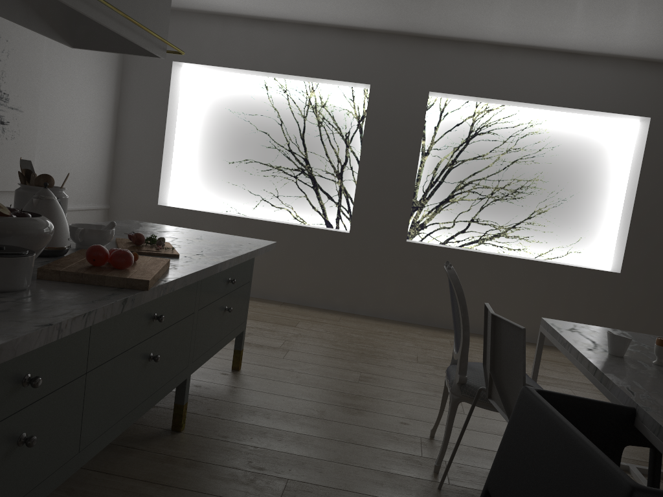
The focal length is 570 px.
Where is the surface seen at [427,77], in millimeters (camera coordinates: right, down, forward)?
(789, -1409, 4741)

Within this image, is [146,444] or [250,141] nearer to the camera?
[146,444]

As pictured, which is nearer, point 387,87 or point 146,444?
point 146,444

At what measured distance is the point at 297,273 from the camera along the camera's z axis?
16.5 ft

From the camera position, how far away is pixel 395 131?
4.81 meters

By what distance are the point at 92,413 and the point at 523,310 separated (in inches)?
156

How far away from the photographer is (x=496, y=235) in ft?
17.0

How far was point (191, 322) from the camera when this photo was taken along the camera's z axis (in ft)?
7.41

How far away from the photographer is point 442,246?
15.9ft

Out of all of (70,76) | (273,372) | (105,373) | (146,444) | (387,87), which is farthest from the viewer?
(387,87)

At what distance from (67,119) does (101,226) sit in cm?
258

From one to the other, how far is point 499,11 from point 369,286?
2358 mm

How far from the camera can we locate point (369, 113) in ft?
15.8

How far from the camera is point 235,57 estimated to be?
4924mm

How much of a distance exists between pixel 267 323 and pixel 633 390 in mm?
2859

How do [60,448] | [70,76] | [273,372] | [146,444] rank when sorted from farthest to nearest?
[70,76] → [273,372] → [146,444] → [60,448]

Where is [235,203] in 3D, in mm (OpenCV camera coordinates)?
(-909, -428, 5463)

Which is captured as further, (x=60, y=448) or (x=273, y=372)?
(x=273, y=372)

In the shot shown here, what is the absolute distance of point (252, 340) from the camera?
3772 millimetres

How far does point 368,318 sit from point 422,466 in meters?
2.58

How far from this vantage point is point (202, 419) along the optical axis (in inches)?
97.8

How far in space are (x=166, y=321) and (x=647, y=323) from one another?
4172mm

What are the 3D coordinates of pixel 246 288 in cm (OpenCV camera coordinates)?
(-45, 21, 304)
